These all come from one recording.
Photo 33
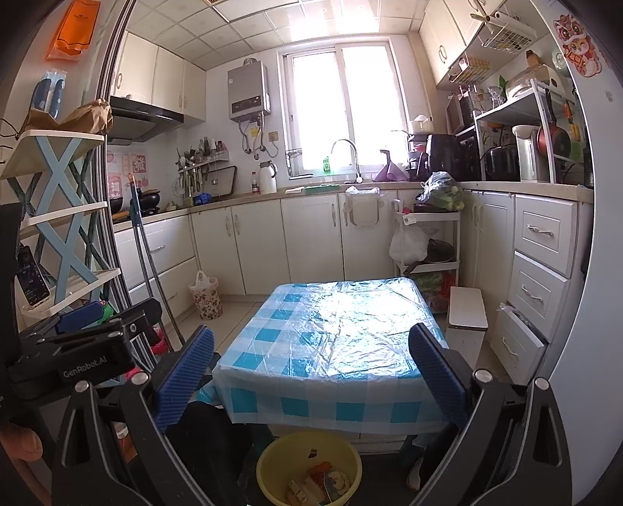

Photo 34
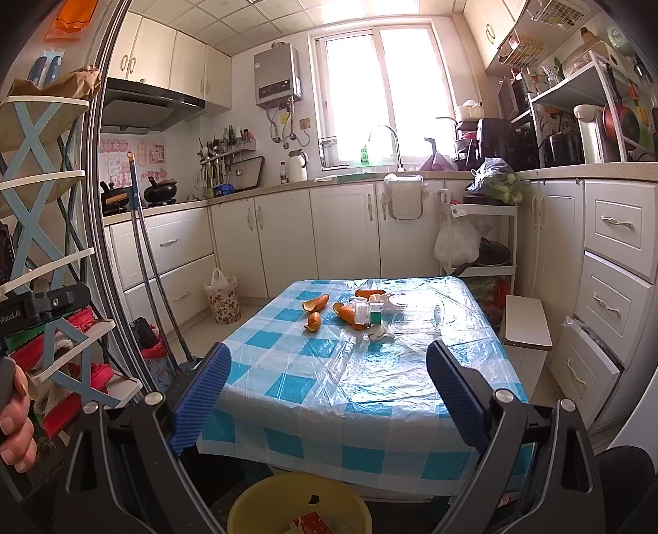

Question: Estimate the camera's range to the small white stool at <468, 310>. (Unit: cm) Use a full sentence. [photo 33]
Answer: The z-distance from the camera to the small white stool at <468, 310> is 83.1 cm.

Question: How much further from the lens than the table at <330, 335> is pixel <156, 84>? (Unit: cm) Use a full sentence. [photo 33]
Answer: The depth of pixel <156, 84> minus the depth of the table at <330, 335> comes out to 63.8 cm.

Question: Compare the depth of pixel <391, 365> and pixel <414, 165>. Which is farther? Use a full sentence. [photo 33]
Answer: Ranking pixel <391, 365> and pixel <414, 165> by depth, the farther comes out as pixel <414, 165>.

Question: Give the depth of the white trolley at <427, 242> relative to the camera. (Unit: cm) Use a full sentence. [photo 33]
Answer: Seen from the camera, the white trolley at <427, 242> lies at a depth of 119.4 cm.

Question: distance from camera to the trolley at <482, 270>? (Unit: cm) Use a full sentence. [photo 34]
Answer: Seen from the camera, the trolley at <482, 270> lies at a depth of 99.4 cm.

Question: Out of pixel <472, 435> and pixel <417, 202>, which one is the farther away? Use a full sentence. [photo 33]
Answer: Between pixel <472, 435> and pixel <417, 202>, the object deeper in the scene is pixel <417, 202>.

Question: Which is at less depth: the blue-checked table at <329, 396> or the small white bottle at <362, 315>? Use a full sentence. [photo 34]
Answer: Of the blue-checked table at <329, 396> and the small white bottle at <362, 315>, the shallower in depth is the blue-checked table.

